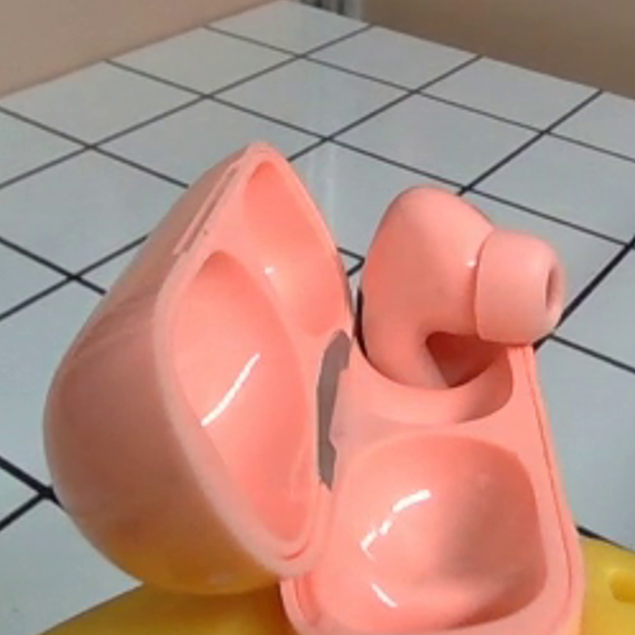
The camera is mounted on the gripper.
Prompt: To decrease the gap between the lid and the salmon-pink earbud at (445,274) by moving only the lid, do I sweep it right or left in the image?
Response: Right.

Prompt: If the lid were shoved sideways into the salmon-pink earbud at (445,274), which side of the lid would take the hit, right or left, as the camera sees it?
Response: Right.

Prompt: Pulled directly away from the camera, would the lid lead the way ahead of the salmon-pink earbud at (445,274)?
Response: No.

